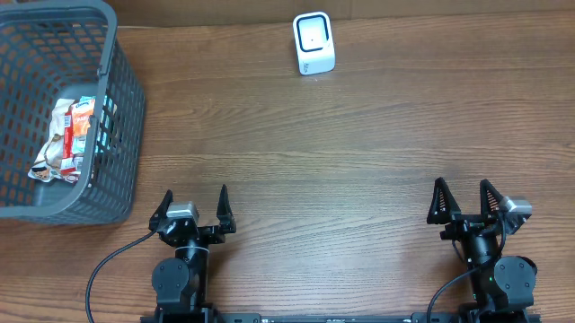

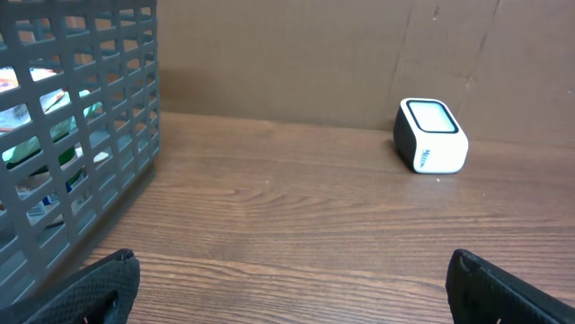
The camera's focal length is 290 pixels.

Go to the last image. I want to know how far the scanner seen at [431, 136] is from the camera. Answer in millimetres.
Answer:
around 457 mm
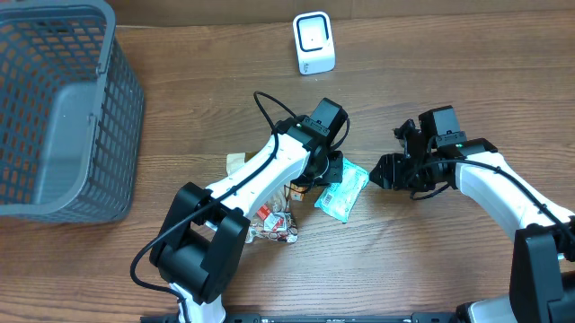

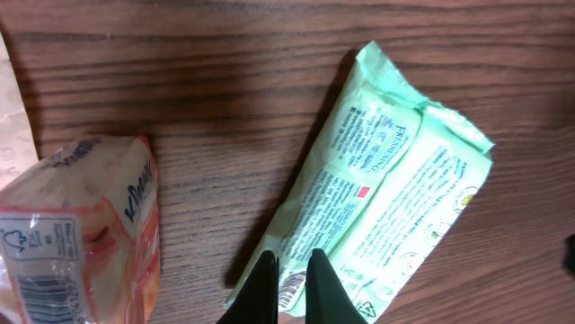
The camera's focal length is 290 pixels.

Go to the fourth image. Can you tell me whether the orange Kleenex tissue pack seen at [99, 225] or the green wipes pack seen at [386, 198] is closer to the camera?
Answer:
the orange Kleenex tissue pack
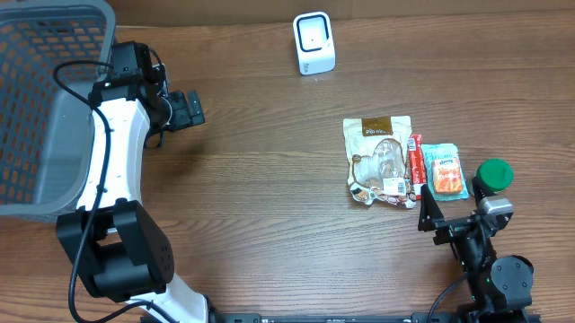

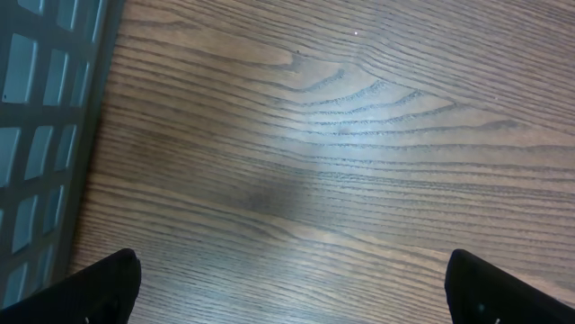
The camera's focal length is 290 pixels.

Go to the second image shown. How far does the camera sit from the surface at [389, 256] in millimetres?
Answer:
around 321 mm
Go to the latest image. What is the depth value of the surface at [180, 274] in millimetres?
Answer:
around 228 mm
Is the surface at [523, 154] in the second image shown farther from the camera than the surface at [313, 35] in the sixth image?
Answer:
yes
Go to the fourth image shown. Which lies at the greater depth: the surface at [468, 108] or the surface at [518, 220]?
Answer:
the surface at [518, 220]
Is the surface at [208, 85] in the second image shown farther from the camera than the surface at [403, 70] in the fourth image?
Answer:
yes
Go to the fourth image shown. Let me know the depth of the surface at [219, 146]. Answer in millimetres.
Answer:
around 120 mm
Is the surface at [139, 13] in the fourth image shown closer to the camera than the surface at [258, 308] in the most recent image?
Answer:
yes
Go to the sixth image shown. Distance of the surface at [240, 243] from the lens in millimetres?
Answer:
around 228 mm
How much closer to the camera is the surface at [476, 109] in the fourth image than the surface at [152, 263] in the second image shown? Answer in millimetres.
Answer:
151 mm
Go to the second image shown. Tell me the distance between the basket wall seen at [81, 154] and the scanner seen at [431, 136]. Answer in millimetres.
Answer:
around 455 mm
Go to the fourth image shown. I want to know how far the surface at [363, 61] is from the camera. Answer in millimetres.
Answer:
around 104 mm
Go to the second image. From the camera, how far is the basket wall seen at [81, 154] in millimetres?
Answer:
around 247 mm
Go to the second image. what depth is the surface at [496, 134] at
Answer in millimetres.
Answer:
around 608 mm
